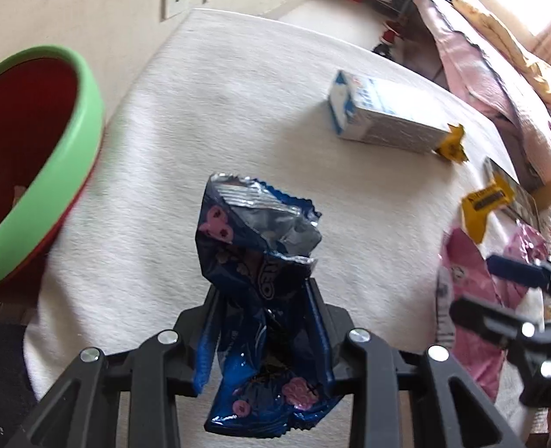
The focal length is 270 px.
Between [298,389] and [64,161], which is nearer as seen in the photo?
[298,389]

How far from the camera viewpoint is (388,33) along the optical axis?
4.230 feet

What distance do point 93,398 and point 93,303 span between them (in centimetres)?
8.2

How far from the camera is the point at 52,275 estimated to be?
0.11 metres

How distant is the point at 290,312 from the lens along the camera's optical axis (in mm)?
105

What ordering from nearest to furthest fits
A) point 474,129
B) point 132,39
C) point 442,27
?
point 474,129, point 132,39, point 442,27

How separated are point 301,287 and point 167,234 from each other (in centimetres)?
8.7

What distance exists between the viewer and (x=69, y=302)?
108 millimetres

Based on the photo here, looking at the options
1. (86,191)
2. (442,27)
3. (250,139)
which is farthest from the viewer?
(442,27)

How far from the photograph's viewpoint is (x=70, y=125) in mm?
122

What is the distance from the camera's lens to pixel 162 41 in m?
0.52

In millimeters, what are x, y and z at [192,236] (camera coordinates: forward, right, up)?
(151, -49, -7)

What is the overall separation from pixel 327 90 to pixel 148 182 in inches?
7.38

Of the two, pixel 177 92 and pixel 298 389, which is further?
pixel 177 92

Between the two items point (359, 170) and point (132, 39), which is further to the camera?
point (132, 39)

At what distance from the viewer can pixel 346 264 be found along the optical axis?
0.17 metres

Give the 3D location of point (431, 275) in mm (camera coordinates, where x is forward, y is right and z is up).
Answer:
(185, 125, -42)

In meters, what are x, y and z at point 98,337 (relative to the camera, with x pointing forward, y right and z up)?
(0.106, -0.090, -0.059)

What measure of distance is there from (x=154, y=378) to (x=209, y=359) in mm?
23

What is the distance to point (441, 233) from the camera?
0.20 meters

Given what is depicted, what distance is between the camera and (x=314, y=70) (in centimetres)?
24.5

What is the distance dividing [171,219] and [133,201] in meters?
0.03

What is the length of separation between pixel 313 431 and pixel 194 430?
69mm
